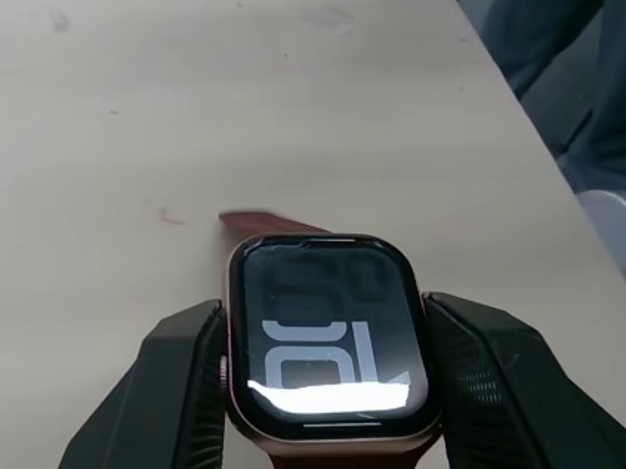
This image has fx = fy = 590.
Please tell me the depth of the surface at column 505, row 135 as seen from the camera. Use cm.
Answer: About 24.3cm.
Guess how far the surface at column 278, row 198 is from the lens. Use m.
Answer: About 0.209m.
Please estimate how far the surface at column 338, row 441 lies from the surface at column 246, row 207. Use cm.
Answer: About 13.3cm.
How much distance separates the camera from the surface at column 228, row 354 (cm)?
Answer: About 9.1cm.
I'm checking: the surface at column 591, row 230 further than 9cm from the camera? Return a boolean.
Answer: True
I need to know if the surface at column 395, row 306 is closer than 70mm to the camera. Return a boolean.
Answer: False
